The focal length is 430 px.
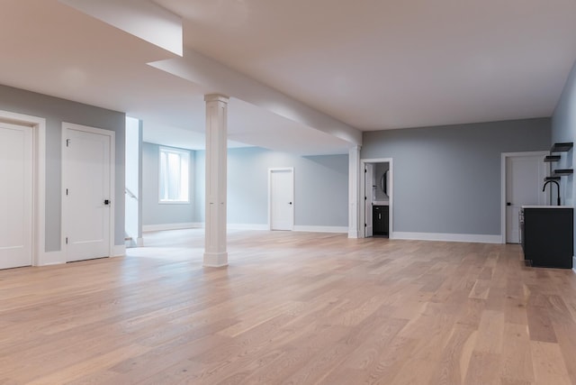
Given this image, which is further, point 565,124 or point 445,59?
point 565,124

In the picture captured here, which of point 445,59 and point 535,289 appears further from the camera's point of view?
point 445,59

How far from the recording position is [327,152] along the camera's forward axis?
11.8 m

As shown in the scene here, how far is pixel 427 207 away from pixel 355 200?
169 cm

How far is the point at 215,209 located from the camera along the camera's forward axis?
5512 millimetres

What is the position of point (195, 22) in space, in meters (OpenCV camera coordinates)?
(-0.91, -1.67, 4.20)

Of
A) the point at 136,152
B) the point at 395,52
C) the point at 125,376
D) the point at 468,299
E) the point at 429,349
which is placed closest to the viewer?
the point at 125,376

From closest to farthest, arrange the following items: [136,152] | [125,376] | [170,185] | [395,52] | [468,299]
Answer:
[125,376] < [468,299] < [395,52] < [136,152] < [170,185]

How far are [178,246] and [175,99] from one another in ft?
10.9

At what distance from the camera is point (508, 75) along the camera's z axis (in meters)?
5.88

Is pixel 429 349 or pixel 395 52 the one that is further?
pixel 395 52

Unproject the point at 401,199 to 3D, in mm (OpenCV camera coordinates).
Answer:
(2699, 171, 10078)

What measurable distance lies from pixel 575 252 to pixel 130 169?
295 inches

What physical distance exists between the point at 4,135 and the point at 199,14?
10.5 feet

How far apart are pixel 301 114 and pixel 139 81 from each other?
3.24 m

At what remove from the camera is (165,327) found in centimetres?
285

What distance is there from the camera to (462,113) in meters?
8.34

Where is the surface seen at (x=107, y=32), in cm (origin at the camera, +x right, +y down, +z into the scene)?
(-149, -132, 351)

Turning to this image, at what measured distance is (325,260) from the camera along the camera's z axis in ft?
20.5

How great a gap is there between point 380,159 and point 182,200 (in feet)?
22.1

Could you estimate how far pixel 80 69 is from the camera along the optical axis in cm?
454

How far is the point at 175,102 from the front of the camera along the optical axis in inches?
233

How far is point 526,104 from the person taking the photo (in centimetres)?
759
